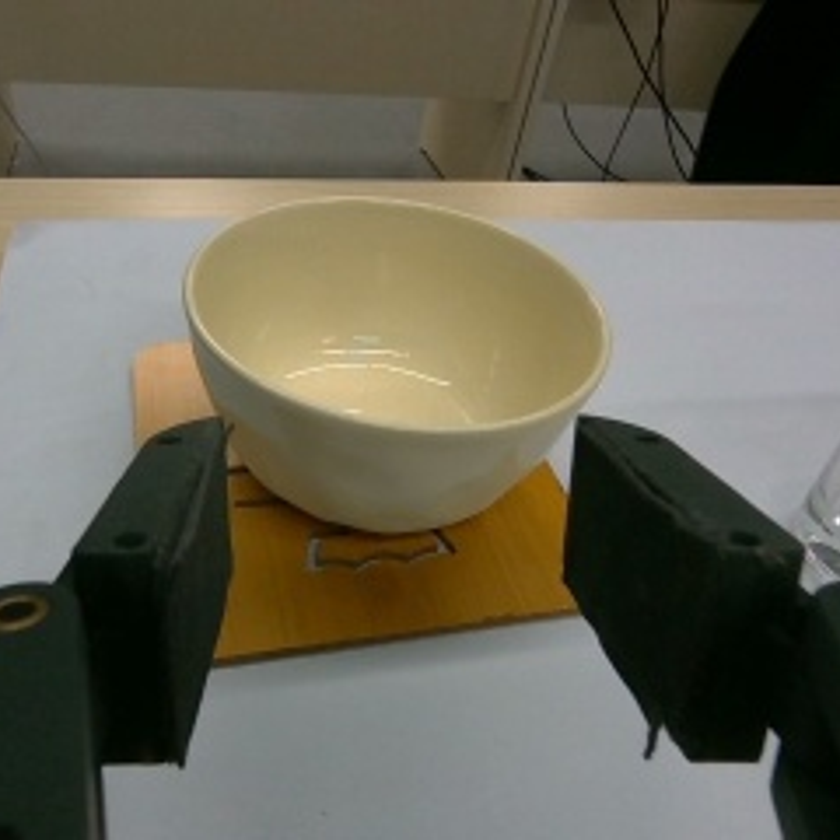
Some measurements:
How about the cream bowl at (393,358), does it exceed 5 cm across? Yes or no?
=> Yes
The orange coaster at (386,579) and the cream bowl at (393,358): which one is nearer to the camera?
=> The orange coaster
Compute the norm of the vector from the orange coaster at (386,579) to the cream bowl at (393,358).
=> 88 mm
